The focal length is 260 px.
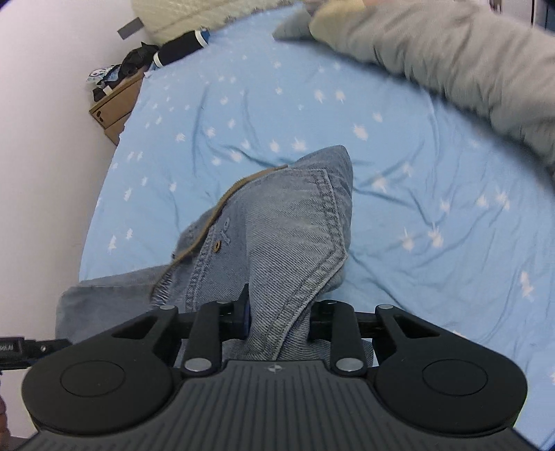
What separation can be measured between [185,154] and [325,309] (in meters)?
0.52

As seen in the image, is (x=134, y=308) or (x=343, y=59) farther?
(x=343, y=59)

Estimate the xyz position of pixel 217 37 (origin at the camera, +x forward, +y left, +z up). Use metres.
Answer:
(0.989, 0.281, 0.924)

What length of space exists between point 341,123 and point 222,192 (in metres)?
0.25

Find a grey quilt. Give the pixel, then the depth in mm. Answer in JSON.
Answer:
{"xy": [451, 55], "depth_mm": 292}

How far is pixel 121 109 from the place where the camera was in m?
1.09

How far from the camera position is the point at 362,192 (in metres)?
0.36

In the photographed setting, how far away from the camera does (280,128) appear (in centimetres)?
47.9

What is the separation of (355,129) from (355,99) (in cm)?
9.4

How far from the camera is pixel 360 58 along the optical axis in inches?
19.43

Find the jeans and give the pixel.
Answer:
[291, 225]

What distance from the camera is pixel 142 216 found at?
0.48 meters

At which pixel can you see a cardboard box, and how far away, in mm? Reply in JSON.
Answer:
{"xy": [114, 103], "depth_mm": 1055}

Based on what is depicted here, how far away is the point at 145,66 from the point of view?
1028 millimetres

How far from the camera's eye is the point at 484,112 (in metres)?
0.31

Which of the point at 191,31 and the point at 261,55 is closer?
the point at 261,55

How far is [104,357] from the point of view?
5.1 cm

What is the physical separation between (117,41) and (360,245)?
171.7 centimetres

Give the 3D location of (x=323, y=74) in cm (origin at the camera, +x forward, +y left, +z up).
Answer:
(54.1, -11.6, 37.2)

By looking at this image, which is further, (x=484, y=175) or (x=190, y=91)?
(x=190, y=91)
